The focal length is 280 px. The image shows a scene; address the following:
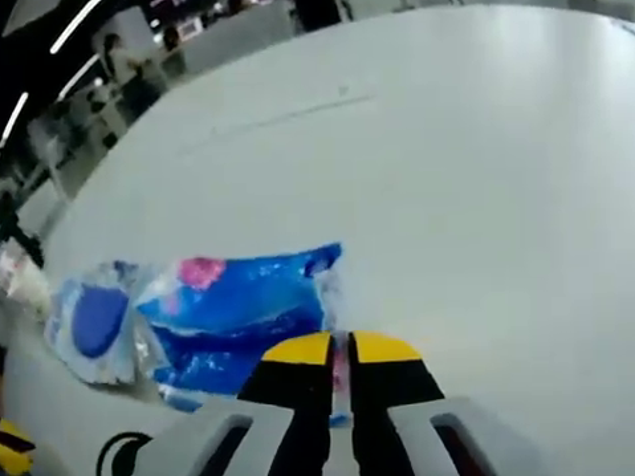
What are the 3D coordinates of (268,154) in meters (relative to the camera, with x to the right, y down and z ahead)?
(-0.052, -0.087, 0.282)

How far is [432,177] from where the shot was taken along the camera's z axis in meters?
0.19

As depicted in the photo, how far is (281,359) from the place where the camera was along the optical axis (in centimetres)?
8.7

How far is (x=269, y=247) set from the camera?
201mm

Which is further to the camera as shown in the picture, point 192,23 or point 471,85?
point 192,23

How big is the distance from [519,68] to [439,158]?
23.7 centimetres

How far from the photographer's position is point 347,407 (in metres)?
0.12

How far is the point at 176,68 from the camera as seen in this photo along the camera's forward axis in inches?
89.30

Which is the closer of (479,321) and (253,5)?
(479,321)

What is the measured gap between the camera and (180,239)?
245 millimetres

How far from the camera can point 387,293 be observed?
15.0 centimetres

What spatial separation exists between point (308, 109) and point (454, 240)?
250 mm

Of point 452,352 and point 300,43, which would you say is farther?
point 300,43

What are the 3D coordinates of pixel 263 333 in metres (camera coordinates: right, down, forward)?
(-0.027, 0.048, 0.132)

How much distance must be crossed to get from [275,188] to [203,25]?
11.714ft

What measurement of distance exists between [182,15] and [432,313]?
3.82m

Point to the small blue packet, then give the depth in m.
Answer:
(243, 317), 0.137 m

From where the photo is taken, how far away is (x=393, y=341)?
3.87 inches
